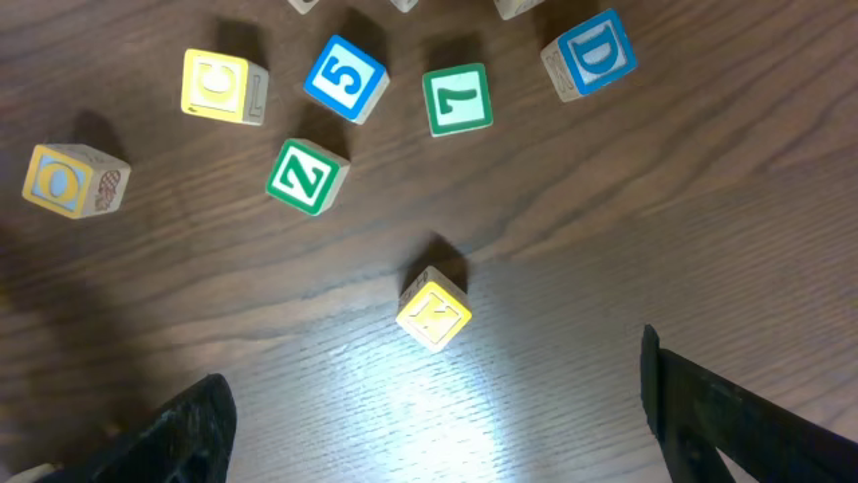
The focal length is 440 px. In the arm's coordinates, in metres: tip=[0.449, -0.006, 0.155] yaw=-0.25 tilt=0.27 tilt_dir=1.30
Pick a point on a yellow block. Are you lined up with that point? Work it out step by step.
Yellow block: at (58, 173)
Going straight down, the gripper lands at: (424, 255)
Error right in the image ~ -0.185 m
Error up in the image ~ 0.048 m
Image right, in the arm's axes = (cos(yaw), sin(yaw)) = (cos(-0.25), sin(-0.25)) = (0.969, -0.247)
Image up, in the arm's axes = (-sin(yaw), cos(yaw)) = (0.247, 0.969)
Move = error right * image right + error up * image up = -0.185 * (0.969, -0.247) + 0.048 * (0.247, 0.969) = (-0.167, 0.092) m
Goal = tip + move = (0.449, -0.006) + (-0.167, 0.092) = (0.282, 0.086) m
Length of the move = sqrt((-0.167)**2 + 0.092**2) = 0.191 m
Lined up (within 0.02 m)? 0.191 >= 0.02, so no
